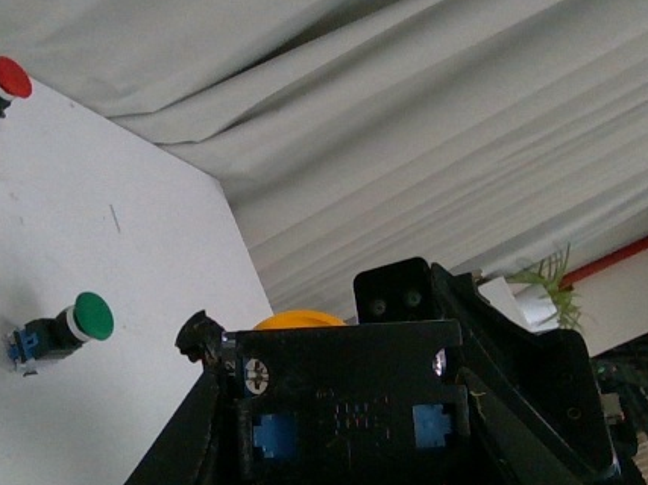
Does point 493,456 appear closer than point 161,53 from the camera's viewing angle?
Yes

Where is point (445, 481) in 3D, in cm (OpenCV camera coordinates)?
(1.7, 3.4, 8.7)

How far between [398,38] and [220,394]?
77.1 cm

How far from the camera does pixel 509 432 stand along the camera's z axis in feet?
0.272

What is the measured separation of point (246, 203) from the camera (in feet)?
3.574

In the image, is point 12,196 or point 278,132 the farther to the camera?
point 278,132

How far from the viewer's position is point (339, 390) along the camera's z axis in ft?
0.289

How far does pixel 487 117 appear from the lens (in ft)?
3.209

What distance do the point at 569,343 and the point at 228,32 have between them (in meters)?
0.566

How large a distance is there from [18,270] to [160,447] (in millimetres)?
465

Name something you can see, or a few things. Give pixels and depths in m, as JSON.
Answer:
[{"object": "curtain", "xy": [293, 2], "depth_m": 0.657}]

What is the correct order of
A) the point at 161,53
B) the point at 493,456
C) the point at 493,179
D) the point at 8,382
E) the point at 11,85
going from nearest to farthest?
the point at 493,456, the point at 8,382, the point at 11,85, the point at 161,53, the point at 493,179

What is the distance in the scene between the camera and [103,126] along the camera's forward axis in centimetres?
73.9

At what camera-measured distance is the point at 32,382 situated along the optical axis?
437mm

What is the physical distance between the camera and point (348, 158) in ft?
3.417

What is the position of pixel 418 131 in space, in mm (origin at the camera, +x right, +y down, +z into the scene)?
(153, -183, 1006)

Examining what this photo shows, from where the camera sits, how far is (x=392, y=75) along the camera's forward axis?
82.3cm
